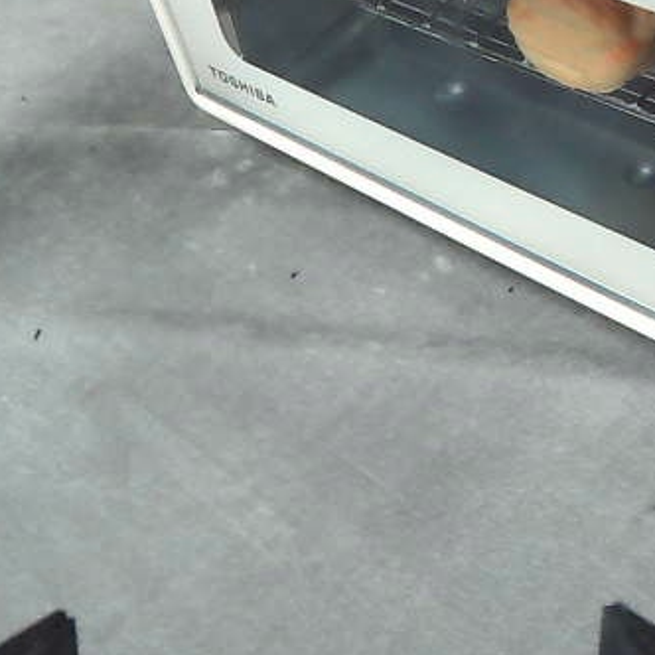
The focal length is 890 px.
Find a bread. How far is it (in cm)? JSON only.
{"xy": [586, 40], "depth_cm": 28.2}
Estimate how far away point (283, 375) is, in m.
0.389
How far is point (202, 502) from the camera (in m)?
0.365
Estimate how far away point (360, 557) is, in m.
0.342
